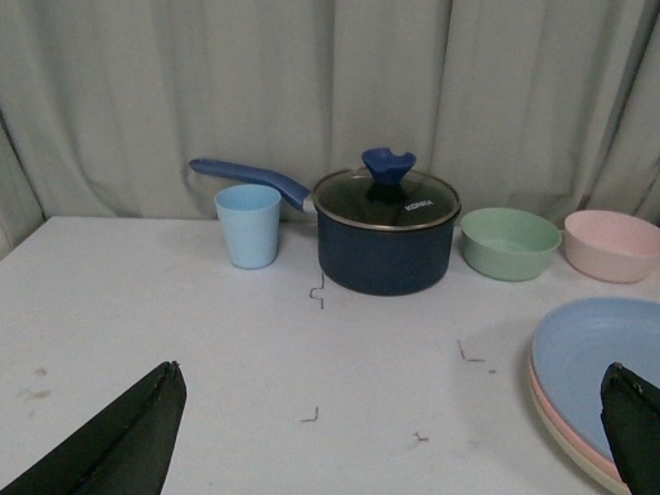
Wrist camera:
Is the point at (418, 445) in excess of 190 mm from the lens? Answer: yep
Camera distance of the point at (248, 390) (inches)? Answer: 17.8
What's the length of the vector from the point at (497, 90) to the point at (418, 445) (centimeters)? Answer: 40.4
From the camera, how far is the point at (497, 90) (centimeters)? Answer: 58.9
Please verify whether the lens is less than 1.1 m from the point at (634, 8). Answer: yep
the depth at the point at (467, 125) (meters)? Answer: 0.616
